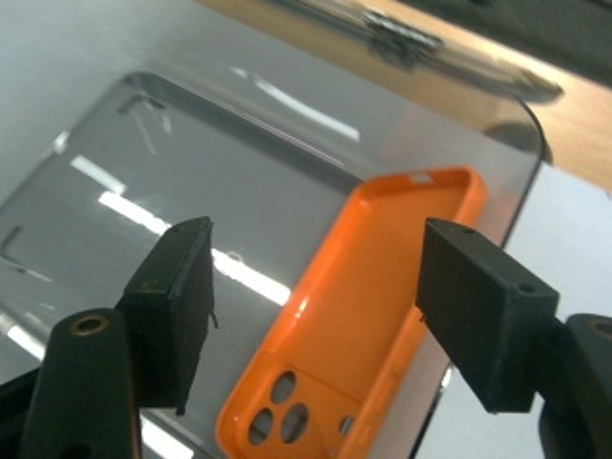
Q1. In terms of depth, which comes first from the camera: the point at [316, 146] or the orange case @ [352, 316]?
A1. orange case @ [352, 316]

Q2. So which is further, the point at [446, 31] or the point at [352, 222]?
A2. point at [446, 31]

Q3. Distance of the point at [284, 301] from the lens? In centimeters, please. Roughly is fine. Number only.
A3. 22

Q4. What is the Euclidean distance between the orange case @ [352, 316] and the point at [316, 146]? In centimeters, please. Roughly is fine. Number only.
A4. 10

Q5. Now find how far the point at [408, 199] is from the point at [446, 31]. In centimeters, please. Roughly is fine. Number only.
A5. 17

Q6. How far off is the point at [136, 203] from whoever took this picture? In centimeters, please. Roughly is fine. Number only.
A6. 23

Q7. What's the depth to the point at [310, 205]? In centimeters, please. Roughly is fine. Number only.
A7. 24

